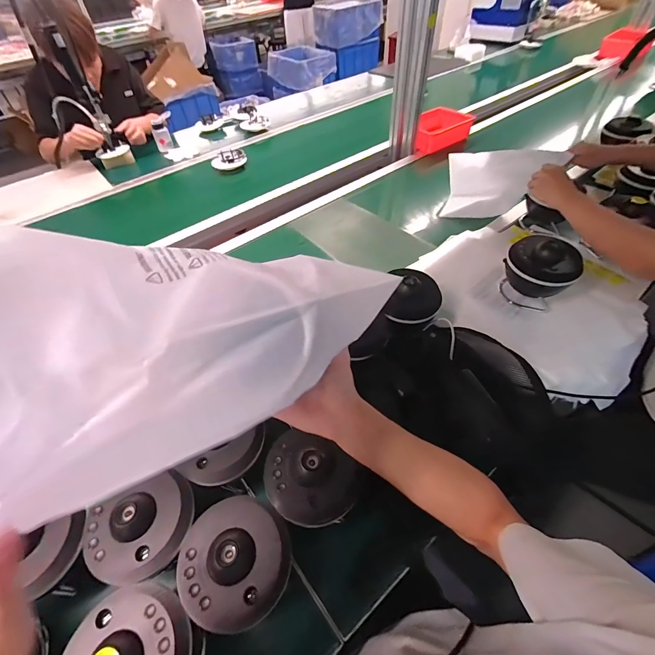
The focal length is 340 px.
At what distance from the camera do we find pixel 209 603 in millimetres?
360

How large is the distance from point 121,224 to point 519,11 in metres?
2.489

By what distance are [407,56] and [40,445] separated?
1.325 meters

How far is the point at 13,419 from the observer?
0.480 ft

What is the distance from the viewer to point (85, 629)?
344mm

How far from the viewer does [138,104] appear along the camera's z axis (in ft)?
4.469

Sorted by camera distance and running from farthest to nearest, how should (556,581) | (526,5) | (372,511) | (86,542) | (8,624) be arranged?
(526,5), (372,511), (86,542), (556,581), (8,624)

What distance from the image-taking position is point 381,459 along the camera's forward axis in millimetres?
387

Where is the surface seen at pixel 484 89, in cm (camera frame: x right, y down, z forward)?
(103.4, -156.4, 222.8)

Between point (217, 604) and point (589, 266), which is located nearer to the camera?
point (217, 604)

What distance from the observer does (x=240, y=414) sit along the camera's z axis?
0.801ft

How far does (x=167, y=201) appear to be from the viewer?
125.5 cm

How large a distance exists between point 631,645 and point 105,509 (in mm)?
517

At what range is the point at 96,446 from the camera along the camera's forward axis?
17.8 cm

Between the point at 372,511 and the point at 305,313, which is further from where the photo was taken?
the point at 372,511

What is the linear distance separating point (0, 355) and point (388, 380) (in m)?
0.489

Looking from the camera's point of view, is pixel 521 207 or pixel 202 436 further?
pixel 521 207

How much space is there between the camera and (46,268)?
0.192 metres

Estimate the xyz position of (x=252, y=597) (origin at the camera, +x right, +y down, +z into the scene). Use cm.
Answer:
(-8.1, 29.2, 36.6)

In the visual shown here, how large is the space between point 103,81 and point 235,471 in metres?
1.608

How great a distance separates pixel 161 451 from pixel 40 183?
5.037 feet

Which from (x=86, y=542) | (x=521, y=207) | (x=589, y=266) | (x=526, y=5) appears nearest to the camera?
(x=86, y=542)

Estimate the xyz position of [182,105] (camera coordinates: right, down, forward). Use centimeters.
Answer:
(-102.2, -155.8, 233.6)
